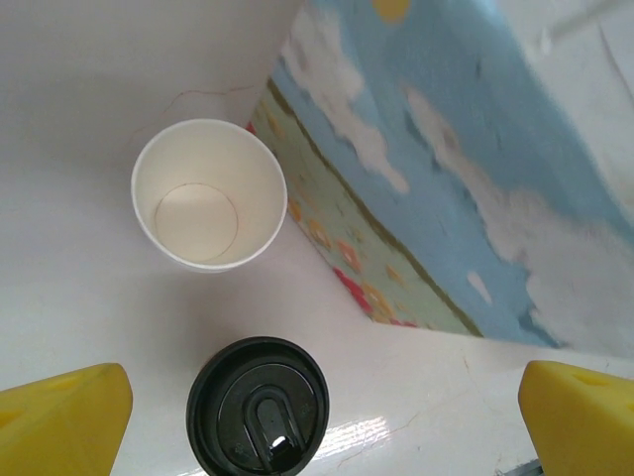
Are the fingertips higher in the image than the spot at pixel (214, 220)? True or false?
False.
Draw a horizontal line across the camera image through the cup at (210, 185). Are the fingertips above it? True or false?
False.
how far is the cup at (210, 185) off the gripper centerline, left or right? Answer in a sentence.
The sideways correction needed to align the end effector with the cup at (210, 185) is 9 cm left.
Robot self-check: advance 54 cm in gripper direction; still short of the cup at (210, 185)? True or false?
False
